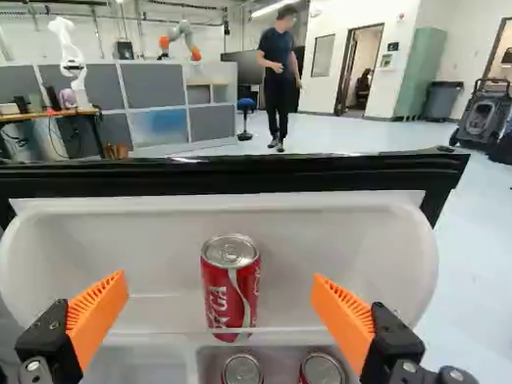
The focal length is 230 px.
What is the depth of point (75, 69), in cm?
207.5
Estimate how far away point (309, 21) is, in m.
6.535
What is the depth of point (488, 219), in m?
1.651
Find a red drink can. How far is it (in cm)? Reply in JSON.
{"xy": [230, 260], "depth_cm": 20.4}
